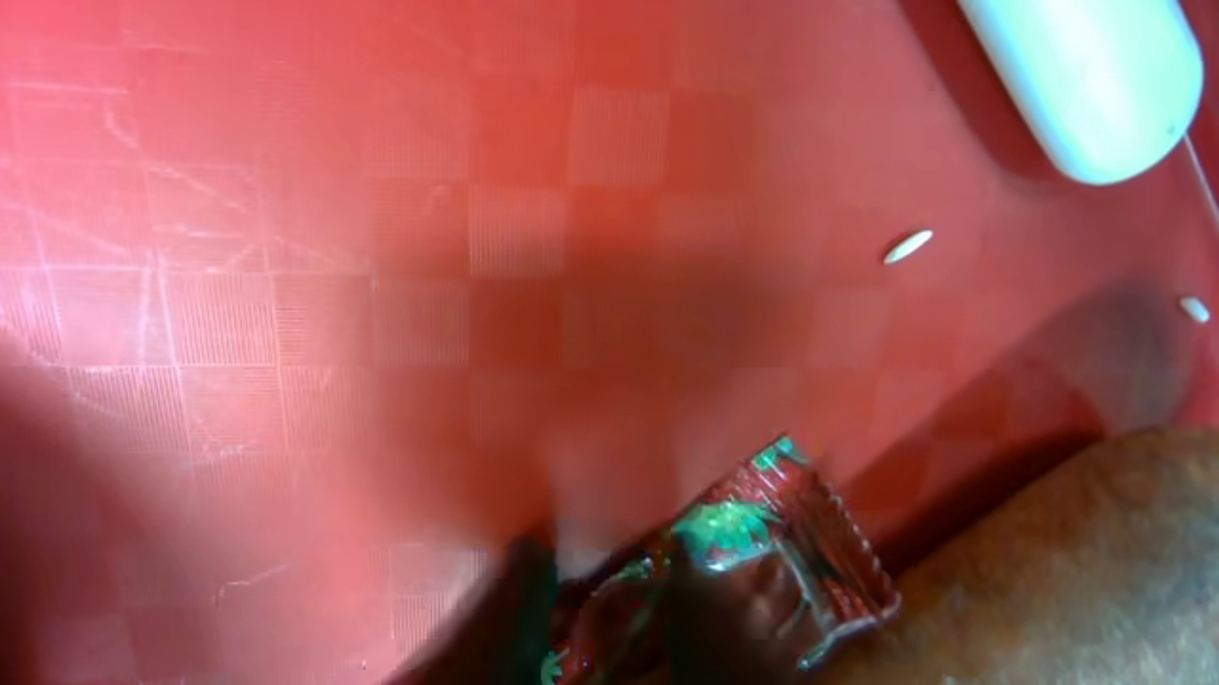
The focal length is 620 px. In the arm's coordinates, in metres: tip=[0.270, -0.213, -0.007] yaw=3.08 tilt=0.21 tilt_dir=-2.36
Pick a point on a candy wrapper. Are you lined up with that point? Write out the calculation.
Candy wrapper: pixel (772, 558)
Going straight down, the gripper lands at: (600, 547)
Offset right in the picture: about 0.024 m
Offset up in the picture: about 0.003 m
Picture right, in the arm's axes = (cos(yaw), sin(yaw)) = (cos(3.08), sin(3.08)) = (-0.998, 0.062)
Picture up, in the arm's axes = (-sin(yaw), cos(yaw)) = (-0.062, -0.998)
Move = offset right * picture right + offset up * picture up = 0.024 * (-0.998, 0.062) + 0.003 * (-0.062, -0.998) = (-0.024, -0.002) m
New position = tip + move = (0.270, -0.213) + (-0.024, -0.002) = (0.246, -0.215) m
Distance to move = sqrt((-0.024)^2 + (-0.002)^2) = 0.024 m
Lined up (within 0.02 m)? 0.024 >= 0.02, so no
